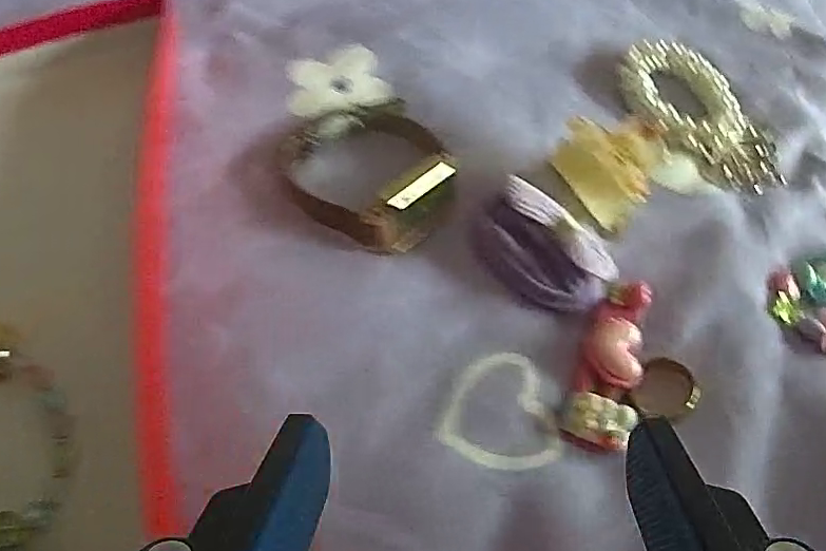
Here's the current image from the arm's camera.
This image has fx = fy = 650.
Viewing this photo on a small screen that starts at the top and scrolls down, which of the purple bow seen at (x=537, y=246) or the pearl scrunchie seen at (x=684, y=92) comes into view first?
Answer:
The pearl scrunchie
Which vertical edge of the picture, right or left, is nearest to the yellow clip seen at (x=602, y=169)?
Answer:
Right
To make the centring error on the purple bow seen at (x=537, y=246) worse, should the camera be rotated left or right?
Answer:
Left
From the camera's view, does putting your hand on the left side of the purple bow seen at (x=537, y=246) and pushing move the purple bow seen at (x=537, y=246) toward the pearl scrunchie seen at (x=684, y=92)?
Answer:
Yes
Hit the yellow clip seen at (x=602, y=169) sideways toward the nearest side edge of the frame. Which way is that, right or left?
Answer:
Right
Treating the image as a 2D array with row 0 at the bottom, is the purple bow seen at (x=537, y=246) in a lower-numbered row than the pearl scrunchie seen at (x=684, y=92)?
Answer:
Yes
